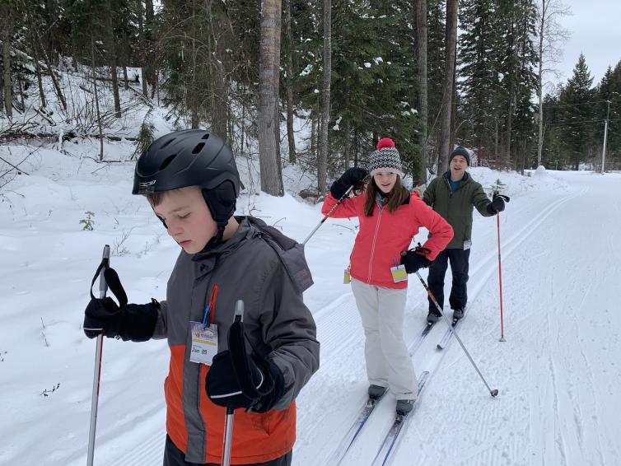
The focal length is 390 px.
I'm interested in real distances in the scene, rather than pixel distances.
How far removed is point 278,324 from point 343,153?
46.4ft

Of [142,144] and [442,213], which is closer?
[442,213]

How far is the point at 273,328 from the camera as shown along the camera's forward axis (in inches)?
55.1

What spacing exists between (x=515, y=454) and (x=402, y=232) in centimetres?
183

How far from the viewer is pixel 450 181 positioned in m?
5.24

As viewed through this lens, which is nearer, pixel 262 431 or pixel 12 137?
pixel 262 431

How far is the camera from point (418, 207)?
10.9ft

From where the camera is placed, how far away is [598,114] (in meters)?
50.1

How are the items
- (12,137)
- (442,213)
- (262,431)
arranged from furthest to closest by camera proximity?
(12,137) → (442,213) → (262,431)

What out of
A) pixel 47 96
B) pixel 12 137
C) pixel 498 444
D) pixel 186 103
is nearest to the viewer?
pixel 498 444

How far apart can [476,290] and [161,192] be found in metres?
5.89

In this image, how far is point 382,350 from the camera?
335 centimetres

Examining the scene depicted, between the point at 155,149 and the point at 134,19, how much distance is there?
27.6 meters

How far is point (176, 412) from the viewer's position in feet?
5.32

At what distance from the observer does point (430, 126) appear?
21.8m

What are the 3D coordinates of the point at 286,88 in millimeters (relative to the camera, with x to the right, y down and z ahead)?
(-1077, -6407, 17344)

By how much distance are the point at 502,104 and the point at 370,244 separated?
34970mm

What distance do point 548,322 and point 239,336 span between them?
5.19 m

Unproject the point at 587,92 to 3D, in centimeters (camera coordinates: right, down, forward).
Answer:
(3628, -1838, 5122)

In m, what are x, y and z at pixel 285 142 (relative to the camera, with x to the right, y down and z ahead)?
(-1.64, -5.95, 25.58)

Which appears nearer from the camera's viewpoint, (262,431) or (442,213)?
(262,431)

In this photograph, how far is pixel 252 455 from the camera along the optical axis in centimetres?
146

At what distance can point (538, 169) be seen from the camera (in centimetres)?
2802
